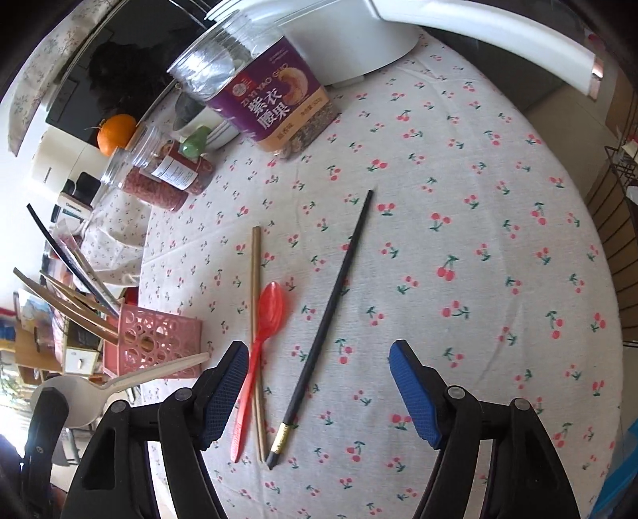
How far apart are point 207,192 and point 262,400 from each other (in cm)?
27.5

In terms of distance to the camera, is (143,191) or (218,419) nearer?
(218,419)

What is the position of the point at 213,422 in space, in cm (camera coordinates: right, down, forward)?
(-3.8, 5.0, 7.0)

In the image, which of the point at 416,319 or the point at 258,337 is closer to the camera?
the point at 416,319

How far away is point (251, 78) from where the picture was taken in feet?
0.474

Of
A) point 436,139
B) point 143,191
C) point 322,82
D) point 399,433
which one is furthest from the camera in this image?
point 143,191

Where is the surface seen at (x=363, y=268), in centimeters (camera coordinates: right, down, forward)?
(3.1, -0.9, 17.7)

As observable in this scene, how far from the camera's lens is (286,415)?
172 millimetres

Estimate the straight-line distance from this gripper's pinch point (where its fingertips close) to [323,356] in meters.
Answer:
0.050

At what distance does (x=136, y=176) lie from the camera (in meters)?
0.251

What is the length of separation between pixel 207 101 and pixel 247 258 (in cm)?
15.8

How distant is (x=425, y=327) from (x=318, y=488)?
0.154 m

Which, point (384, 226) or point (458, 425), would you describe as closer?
point (458, 425)

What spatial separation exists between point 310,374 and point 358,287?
74 mm

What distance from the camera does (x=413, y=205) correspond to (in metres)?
0.168

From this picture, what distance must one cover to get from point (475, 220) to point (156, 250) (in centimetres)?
43.7

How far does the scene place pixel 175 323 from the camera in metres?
0.221

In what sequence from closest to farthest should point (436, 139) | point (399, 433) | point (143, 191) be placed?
point (399, 433), point (436, 139), point (143, 191)

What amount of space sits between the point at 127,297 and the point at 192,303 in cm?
88.0

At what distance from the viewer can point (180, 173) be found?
26.8cm

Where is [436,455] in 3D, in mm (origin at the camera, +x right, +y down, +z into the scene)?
(76, 115, 118)

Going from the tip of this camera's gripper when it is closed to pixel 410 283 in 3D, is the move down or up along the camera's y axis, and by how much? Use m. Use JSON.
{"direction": "up", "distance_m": 0.035}

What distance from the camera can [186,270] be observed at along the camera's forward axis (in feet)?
0.941

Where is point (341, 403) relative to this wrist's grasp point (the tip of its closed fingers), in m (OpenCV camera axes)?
(0.014, 0.051, 0.031)

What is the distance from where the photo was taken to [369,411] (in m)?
0.149

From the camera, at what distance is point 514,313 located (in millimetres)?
118

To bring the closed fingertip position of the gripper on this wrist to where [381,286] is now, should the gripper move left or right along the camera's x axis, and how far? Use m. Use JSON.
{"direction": "right", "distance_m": 0.041}
